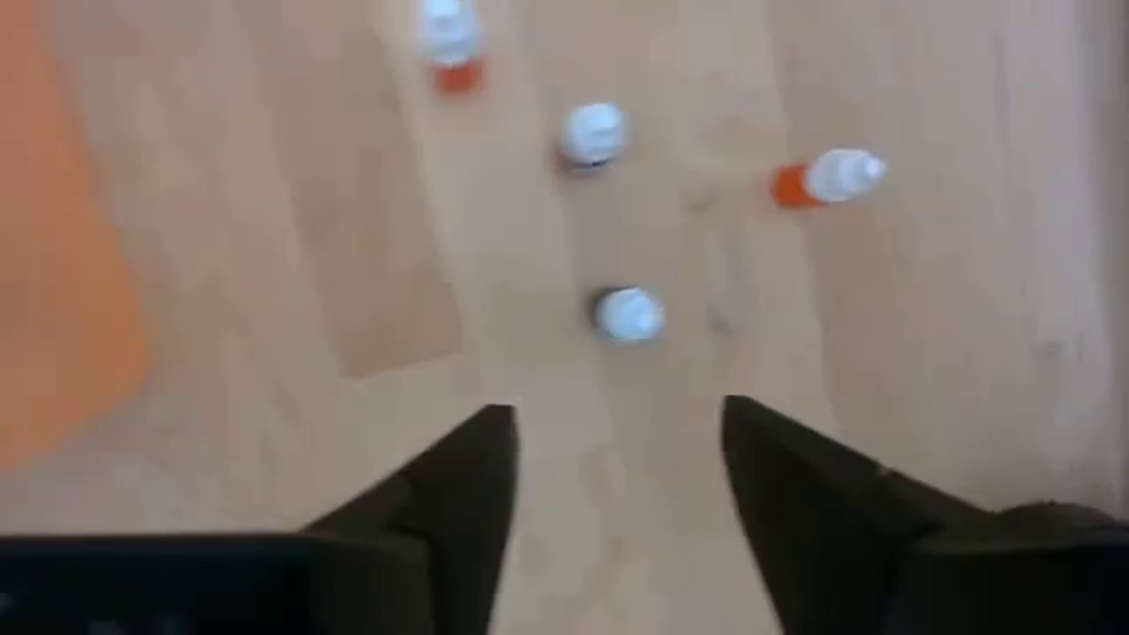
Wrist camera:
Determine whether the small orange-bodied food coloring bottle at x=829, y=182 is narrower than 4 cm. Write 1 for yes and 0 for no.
1

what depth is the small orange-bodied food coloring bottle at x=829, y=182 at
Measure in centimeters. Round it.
19 cm

